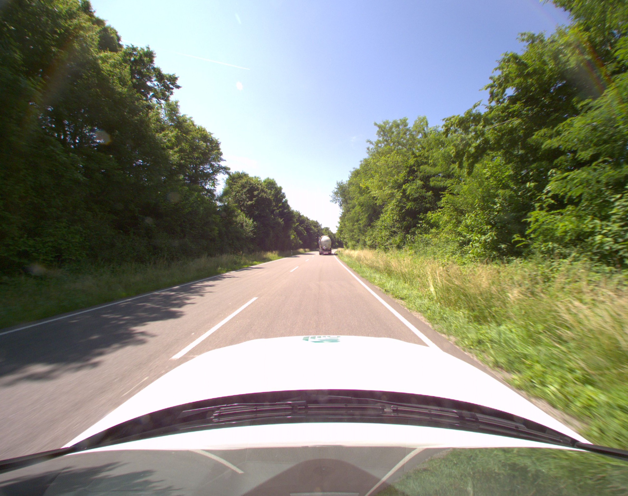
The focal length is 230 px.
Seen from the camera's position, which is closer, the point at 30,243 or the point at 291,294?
the point at 291,294

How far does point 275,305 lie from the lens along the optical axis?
6214mm

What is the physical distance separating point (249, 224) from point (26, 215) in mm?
26546

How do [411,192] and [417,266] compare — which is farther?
[411,192]

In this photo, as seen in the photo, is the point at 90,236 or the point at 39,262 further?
the point at 90,236

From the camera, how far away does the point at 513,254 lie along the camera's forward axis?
7.86m

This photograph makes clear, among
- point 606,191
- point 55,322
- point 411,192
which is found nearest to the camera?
point 55,322

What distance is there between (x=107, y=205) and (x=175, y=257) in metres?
5.53

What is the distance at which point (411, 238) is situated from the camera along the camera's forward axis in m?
16.8

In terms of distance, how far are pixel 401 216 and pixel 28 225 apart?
66.7 feet

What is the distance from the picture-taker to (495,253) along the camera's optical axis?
26.6 feet

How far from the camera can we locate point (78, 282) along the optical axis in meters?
8.28

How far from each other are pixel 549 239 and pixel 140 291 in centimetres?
1322

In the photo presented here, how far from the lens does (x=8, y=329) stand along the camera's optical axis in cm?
454

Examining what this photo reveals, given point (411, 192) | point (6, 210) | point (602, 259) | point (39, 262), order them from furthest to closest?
point (411, 192) → point (6, 210) → point (39, 262) → point (602, 259)

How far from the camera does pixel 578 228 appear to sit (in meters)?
5.72

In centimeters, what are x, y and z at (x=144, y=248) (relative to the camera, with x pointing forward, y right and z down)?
(1508, -1114, 14)

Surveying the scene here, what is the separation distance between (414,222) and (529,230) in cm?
907

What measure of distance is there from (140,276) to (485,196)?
15.1m

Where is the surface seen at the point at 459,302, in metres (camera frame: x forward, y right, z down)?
(5.30, 3.19, 1.25)

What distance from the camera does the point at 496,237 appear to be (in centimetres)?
781

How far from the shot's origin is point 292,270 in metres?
16.0

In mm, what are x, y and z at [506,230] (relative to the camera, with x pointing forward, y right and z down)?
(8721, 6968, -599)
